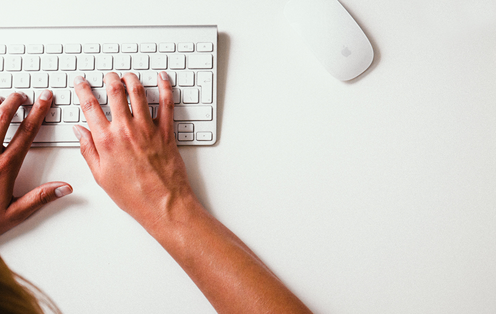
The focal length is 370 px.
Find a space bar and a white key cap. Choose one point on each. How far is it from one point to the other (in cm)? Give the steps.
Space bar: at (47, 133), depth ≈ 38.4 cm
White key cap: at (192, 113), depth ≈ 38.7 cm
Offset in the image plane ≈ 15.2 cm
Depth offset = 38.7 - 38.4 = 0.3 cm
Straight-line distance = √(offset in the image plane² + depth offset²) = √(15.2² + 0.3²) = 15.2 cm
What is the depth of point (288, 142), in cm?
39.4
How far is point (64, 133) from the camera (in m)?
0.385
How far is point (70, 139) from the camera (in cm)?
38.5
